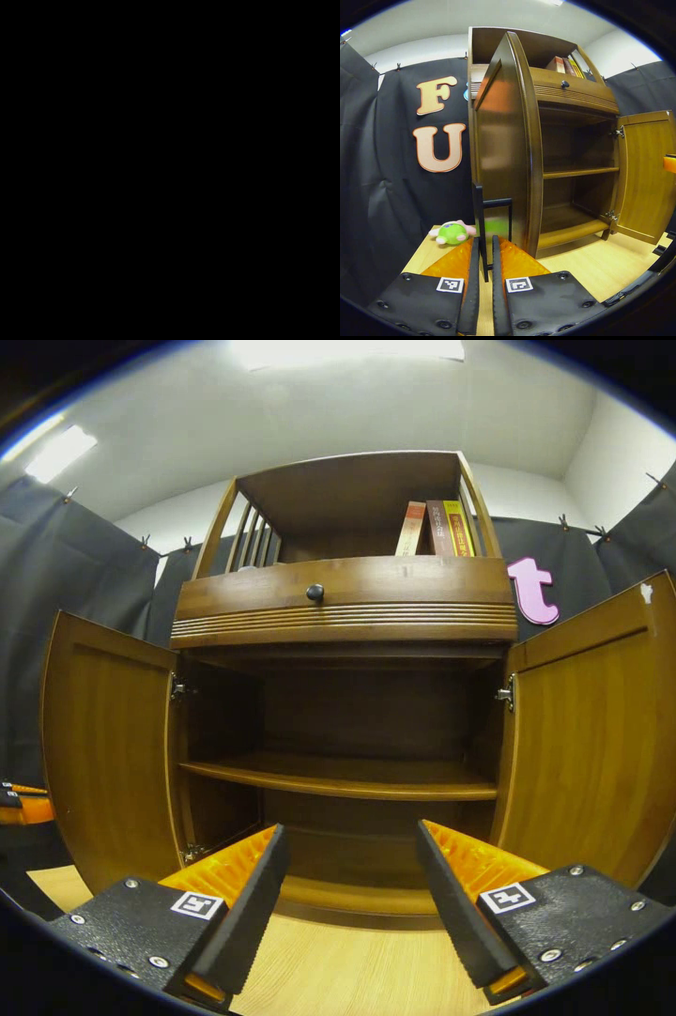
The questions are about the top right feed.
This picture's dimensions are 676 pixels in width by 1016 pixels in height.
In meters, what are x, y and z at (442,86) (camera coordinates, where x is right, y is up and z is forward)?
(-0.411, 0.636, 0.795)

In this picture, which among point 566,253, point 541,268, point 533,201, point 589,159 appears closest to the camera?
point 541,268

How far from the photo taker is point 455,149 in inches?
33.42

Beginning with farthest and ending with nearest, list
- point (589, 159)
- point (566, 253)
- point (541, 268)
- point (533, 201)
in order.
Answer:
point (589, 159), point (566, 253), point (533, 201), point (541, 268)

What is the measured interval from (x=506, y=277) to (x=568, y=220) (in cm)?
70.4

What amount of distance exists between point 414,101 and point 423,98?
0.072m

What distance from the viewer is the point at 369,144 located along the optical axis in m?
0.585

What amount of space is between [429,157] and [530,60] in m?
0.983

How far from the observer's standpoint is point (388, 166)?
70.3 cm

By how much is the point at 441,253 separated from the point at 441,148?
2.170ft

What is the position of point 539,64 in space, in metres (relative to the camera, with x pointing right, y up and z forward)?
(0.248, 0.773, 0.755)

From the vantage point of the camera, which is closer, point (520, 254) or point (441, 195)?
point (520, 254)

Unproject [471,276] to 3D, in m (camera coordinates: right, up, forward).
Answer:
(-0.018, -0.075, 0.066)

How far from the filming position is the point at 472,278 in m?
0.064

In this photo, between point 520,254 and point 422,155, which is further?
point 422,155

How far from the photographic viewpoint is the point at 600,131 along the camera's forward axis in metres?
0.577

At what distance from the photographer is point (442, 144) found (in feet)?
2.711

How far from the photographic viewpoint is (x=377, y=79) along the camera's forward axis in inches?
23.51

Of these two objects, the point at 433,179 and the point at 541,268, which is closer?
the point at 541,268

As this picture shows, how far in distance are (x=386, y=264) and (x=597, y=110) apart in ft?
4.531

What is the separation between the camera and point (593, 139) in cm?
63.5

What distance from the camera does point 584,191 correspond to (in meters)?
0.747

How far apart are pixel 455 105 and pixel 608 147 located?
0.890 meters
